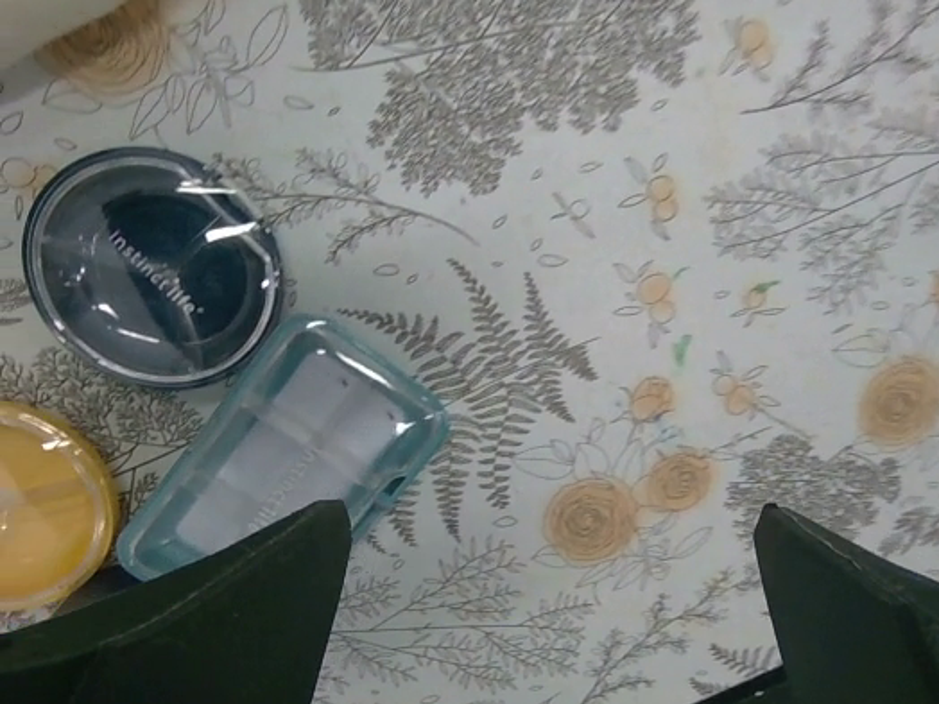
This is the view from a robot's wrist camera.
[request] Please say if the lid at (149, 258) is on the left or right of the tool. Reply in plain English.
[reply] Left!
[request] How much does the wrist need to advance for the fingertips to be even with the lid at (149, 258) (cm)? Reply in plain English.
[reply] About 10.2 cm, forward only.
